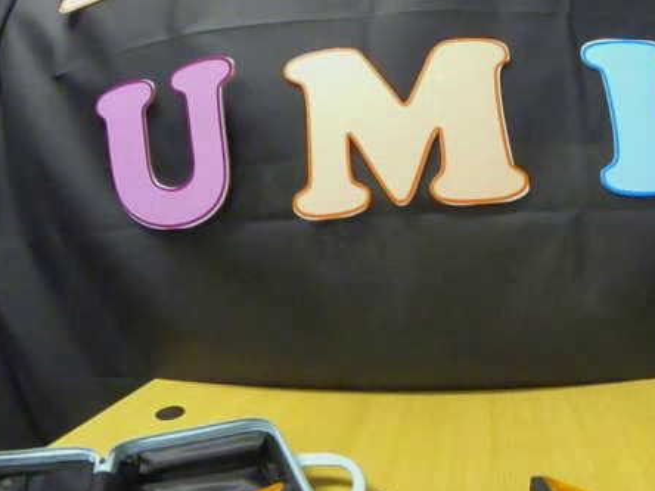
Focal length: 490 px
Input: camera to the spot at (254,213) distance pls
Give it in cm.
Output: around 79.7cm
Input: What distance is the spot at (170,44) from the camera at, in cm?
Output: around 80.8cm
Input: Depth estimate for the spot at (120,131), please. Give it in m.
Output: around 0.837m
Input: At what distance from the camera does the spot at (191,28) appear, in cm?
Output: around 79.6cm
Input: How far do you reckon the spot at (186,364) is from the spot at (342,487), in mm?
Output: around 487mm
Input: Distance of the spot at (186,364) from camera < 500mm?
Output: nope
